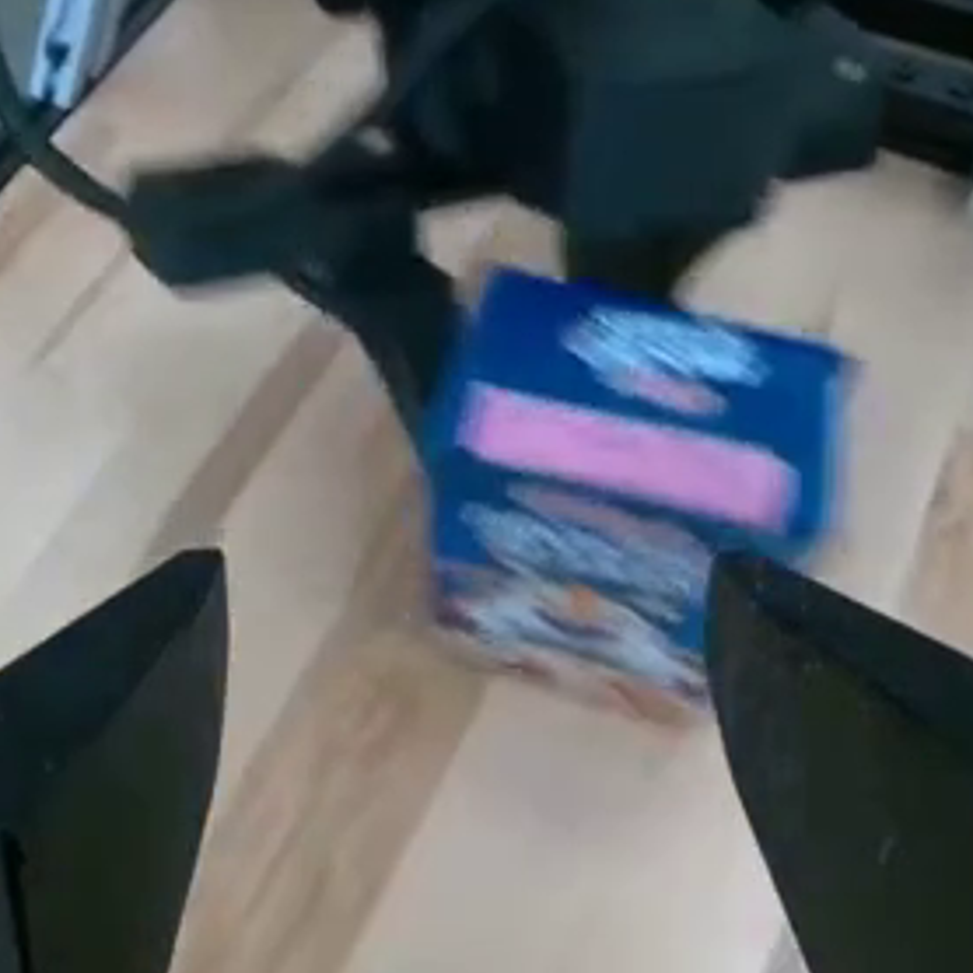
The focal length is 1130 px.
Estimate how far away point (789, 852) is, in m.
0.088
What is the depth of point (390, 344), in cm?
25.7
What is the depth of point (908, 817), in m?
0.072
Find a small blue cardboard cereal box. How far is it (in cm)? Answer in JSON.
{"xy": [628, 442], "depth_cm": 21.5}
